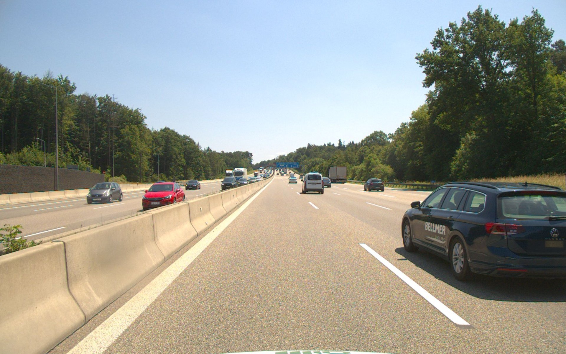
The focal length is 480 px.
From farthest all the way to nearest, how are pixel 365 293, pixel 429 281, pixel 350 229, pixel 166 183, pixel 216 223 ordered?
pixel 166 183
pixel 216 223
pixel 350 229
pixel 429 281
pixel 365 293

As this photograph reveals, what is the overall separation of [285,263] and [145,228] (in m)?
2.44

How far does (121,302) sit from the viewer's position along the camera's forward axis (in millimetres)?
5707

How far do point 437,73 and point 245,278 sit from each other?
220ft

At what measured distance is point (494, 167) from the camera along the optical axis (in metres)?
71.7

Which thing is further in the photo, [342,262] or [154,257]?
[342,262]

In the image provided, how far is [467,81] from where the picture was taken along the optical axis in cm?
6291

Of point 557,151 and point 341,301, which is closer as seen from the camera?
point 341,301

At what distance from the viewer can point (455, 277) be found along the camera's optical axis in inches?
287

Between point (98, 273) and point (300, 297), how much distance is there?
2469 millimetres

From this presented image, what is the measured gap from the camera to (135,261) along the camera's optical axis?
6928mm

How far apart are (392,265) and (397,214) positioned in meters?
11.1

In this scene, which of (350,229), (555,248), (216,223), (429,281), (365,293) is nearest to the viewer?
(555,248)

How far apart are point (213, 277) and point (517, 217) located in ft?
14.0

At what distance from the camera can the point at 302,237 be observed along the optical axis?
11819 millimetres

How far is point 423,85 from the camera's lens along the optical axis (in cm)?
7182

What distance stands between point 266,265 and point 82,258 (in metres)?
3.48

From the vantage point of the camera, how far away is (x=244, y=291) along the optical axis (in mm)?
6296

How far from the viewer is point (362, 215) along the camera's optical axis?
18762mm

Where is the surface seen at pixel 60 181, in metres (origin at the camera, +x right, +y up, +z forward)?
(-28.04, -0.85, 58.77)

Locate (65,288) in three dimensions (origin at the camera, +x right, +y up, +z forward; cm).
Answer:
(-222, -108, 476)

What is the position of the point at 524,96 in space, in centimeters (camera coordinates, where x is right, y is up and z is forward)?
(3141, 974, 6298)
